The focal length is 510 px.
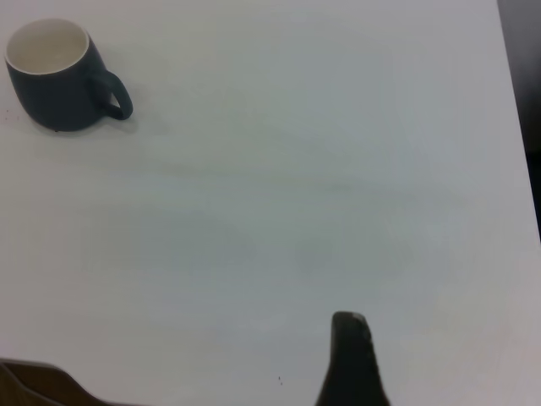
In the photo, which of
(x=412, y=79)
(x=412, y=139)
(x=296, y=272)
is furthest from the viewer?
(x=412, y=79)

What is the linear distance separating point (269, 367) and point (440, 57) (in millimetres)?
433

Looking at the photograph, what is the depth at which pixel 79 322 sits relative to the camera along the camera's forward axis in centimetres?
46.5

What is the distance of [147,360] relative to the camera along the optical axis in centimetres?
45.0

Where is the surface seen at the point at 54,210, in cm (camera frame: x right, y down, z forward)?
(-21.1, 0.3, 51.8)

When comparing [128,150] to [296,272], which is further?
[128,150]

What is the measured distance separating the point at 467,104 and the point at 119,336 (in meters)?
0.459

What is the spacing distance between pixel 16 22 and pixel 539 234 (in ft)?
2.140

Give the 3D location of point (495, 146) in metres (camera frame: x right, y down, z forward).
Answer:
(0.256, -0.068, 0.578)

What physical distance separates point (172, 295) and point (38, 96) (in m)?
0.237

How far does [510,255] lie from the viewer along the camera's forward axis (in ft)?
1.685

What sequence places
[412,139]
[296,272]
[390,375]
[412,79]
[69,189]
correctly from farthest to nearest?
1. [412,79]
2. [412,139]
3. [69,189]
4. [296,272]
5. [390,375]

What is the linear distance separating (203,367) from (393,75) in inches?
15.89

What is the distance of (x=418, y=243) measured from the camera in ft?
1.694

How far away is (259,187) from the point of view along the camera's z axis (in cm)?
54.1

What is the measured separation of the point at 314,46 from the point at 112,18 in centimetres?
25.6

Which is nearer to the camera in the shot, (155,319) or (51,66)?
(155,319)

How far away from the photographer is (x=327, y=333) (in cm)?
46.9

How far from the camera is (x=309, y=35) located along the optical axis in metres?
0.651

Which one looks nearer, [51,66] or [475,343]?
[475,343]

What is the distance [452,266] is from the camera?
0.505 m

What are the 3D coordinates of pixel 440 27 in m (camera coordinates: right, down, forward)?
(0.225, -0.232, 0.667)

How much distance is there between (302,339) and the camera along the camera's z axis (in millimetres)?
465
